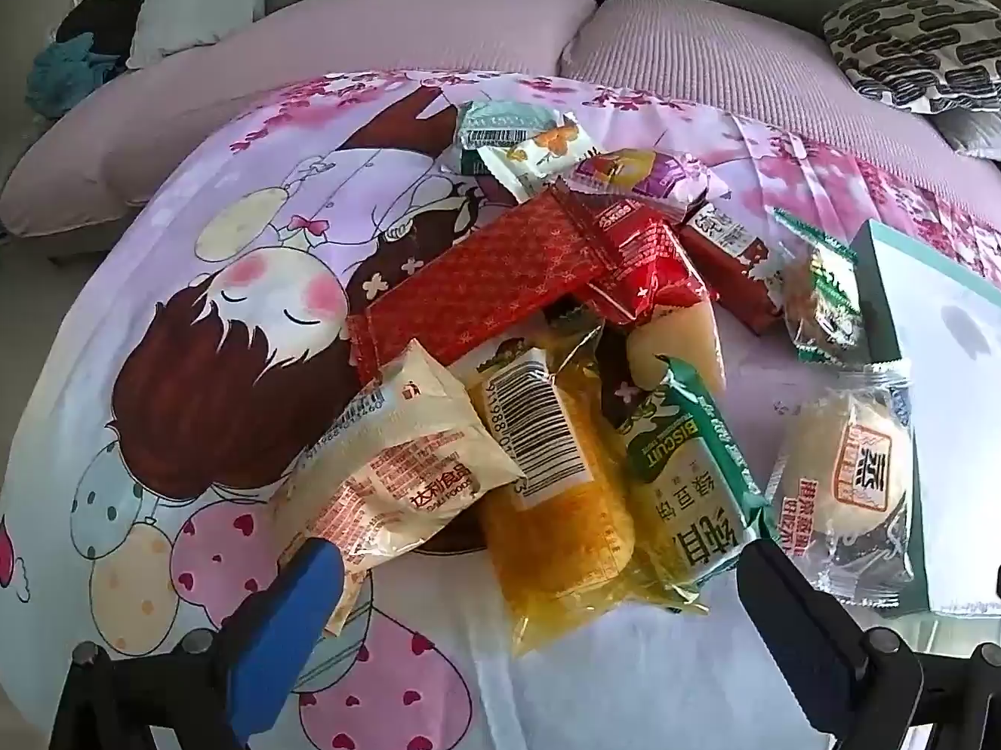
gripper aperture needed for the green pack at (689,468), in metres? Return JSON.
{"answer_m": 0.037}
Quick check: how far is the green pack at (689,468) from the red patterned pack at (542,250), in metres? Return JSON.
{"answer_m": 0.100}
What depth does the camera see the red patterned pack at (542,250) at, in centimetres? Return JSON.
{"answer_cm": 17.6}
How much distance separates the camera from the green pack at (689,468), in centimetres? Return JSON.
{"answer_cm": 14.1}
